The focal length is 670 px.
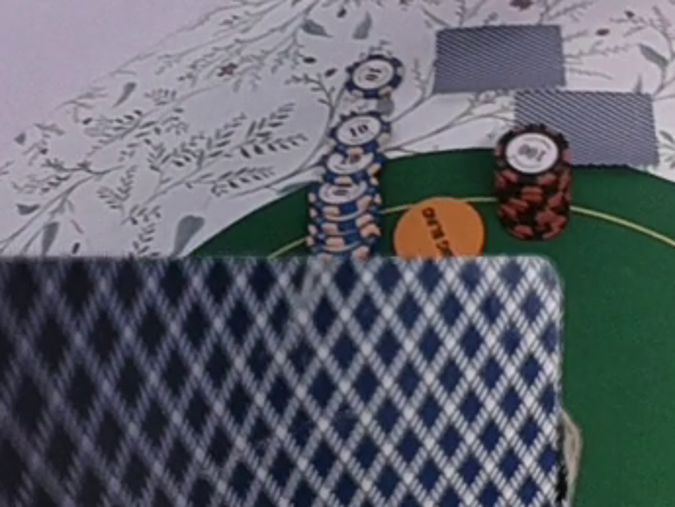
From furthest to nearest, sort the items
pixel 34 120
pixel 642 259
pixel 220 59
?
pixel 34 120
pixel 220 59
pixel 642 259

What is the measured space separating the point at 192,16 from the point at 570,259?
37.4cm

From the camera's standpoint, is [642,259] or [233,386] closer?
[233,386]

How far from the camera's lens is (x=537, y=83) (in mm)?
391

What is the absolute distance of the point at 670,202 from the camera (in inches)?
12.75

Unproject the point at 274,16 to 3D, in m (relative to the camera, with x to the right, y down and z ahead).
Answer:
(-0.051, -0.185, 0.500)

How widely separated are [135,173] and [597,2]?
1.127 feet

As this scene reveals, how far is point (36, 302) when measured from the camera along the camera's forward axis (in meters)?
0.042

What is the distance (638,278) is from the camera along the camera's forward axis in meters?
0.309

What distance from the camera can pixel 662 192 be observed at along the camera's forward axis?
1.077ft

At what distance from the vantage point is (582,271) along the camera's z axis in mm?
320

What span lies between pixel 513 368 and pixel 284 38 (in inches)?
18.15

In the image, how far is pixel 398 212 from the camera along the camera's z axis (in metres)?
0.371

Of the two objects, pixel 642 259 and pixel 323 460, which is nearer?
pixel 323 460

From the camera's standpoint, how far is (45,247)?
44.5cm

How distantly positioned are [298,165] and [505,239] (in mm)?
141

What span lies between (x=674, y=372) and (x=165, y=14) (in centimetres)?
45.7

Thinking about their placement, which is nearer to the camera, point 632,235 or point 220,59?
point 632,235

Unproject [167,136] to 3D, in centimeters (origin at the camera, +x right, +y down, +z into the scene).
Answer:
(-12.3, -8.3, 46.3)

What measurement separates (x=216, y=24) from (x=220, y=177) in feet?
0.545

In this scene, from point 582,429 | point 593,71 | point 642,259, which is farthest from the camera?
point 593,71

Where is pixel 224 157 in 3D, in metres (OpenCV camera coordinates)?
(-0.075, -0.063, 0.434)

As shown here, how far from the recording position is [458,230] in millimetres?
349
